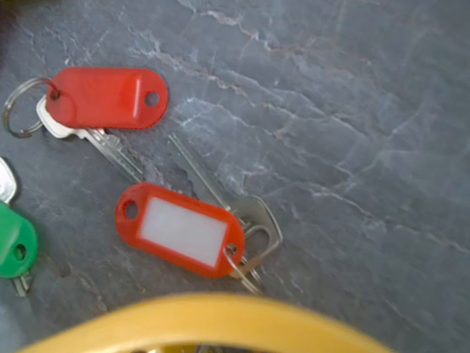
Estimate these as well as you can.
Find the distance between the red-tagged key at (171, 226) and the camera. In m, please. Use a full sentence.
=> Looking through the camera, the red-tagged key at (171, 226) is about 0.115 m away.
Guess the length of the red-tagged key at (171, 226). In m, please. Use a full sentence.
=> In the real world, the longest dimension of the red-tagged key at (171, 226) is about 0.048 m.
